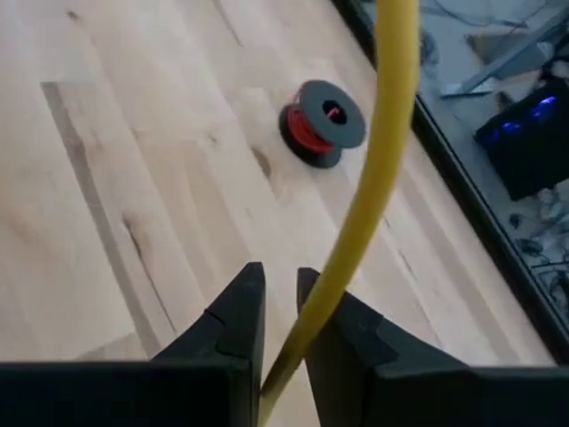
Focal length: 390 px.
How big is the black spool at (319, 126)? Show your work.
Actual size ≈ 6.8 cm
Edges: (293, 152), (349, 97)
Size in pixels = sqrt((349 - 293)^2 + (152 - 97)^2) = 78 px
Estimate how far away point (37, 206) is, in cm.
20.8
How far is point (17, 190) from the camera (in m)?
0.207
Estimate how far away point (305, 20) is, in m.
0.418
